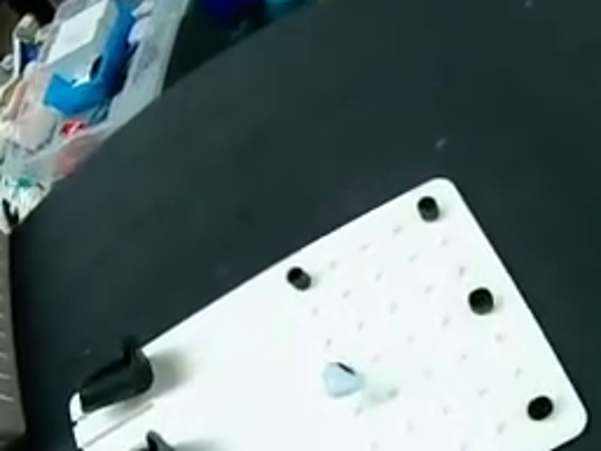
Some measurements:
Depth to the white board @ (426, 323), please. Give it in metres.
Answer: Close to 0.240 metres.
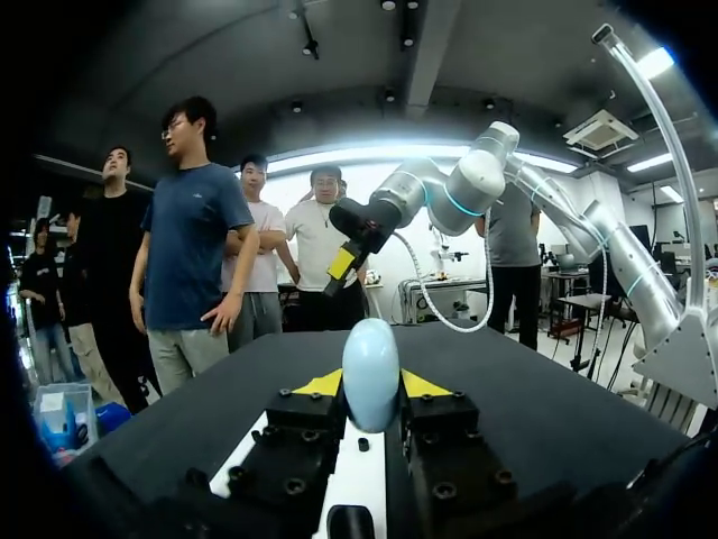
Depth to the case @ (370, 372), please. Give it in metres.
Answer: Close to 0.086 metres.
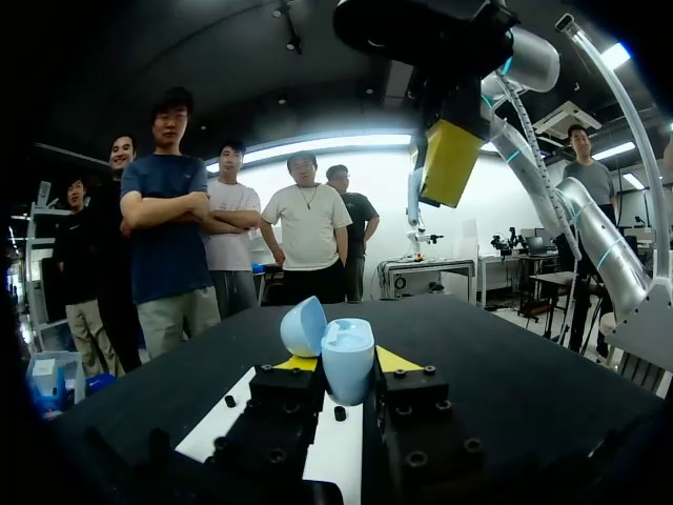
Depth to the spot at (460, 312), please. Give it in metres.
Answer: Close to 0.479 metres.
